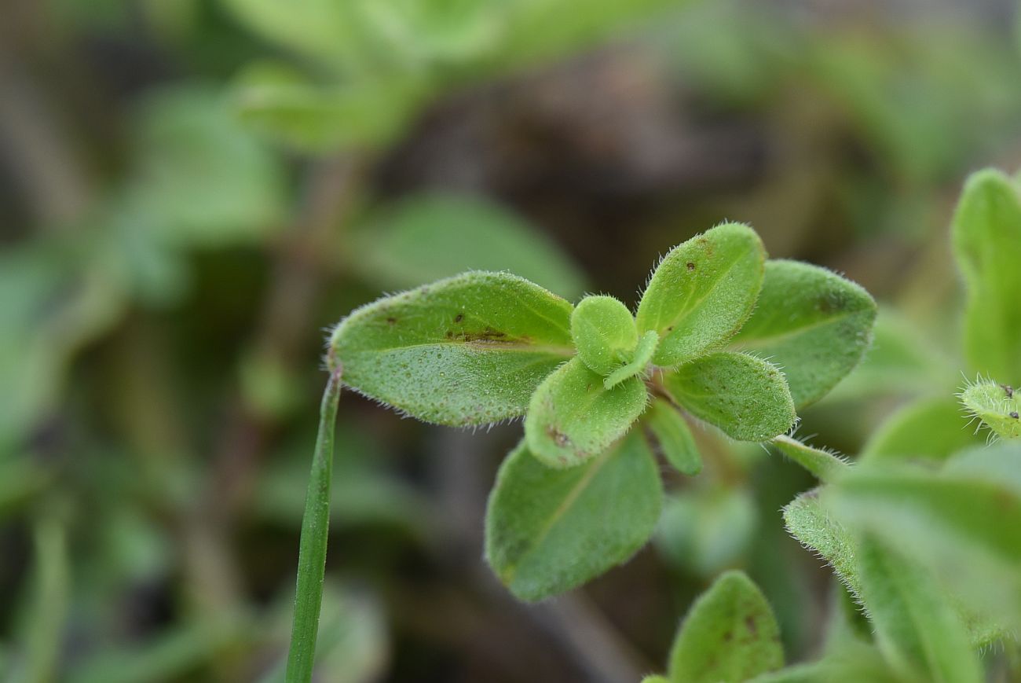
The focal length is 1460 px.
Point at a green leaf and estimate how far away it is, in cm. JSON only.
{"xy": [456, 347], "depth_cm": 6.5}
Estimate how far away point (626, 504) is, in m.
0.07
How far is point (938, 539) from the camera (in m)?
0.05
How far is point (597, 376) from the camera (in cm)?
6.5
